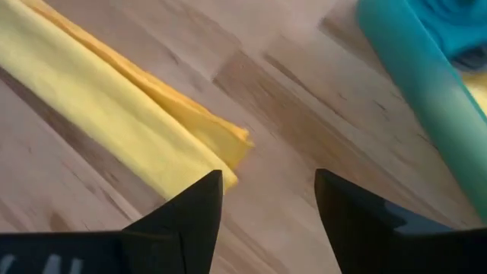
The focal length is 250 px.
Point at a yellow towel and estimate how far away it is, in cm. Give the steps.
Pixel: (173, 141)
Edges: (89, 135), (134, 64)
Size in pixels = sqrt((134 - 89)^2 + (135 - 64)^2) = 84 px
Real size: about 7.9 cm
Distance = focal length * real size / size in pixels = 250 * 7.9 / 84 = 23.5 cm
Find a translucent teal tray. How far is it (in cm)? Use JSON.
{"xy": [427, 78], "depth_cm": 15.8}
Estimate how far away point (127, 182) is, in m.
0.22
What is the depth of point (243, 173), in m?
0.21
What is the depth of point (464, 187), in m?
0.18
